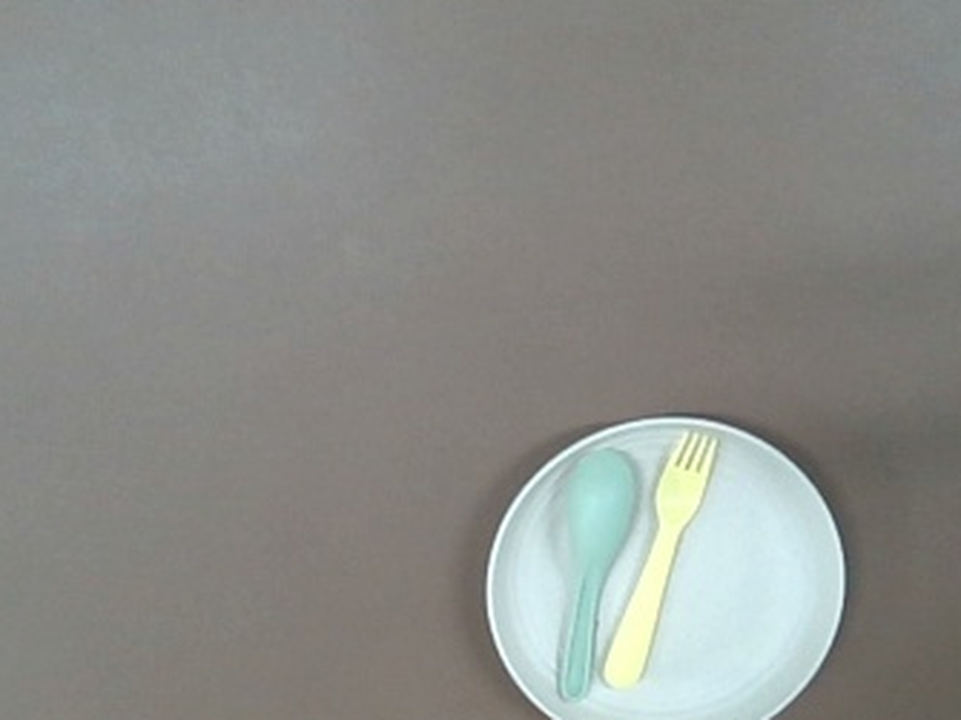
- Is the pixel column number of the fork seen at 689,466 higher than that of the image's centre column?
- yes
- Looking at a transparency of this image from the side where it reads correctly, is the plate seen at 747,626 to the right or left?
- right
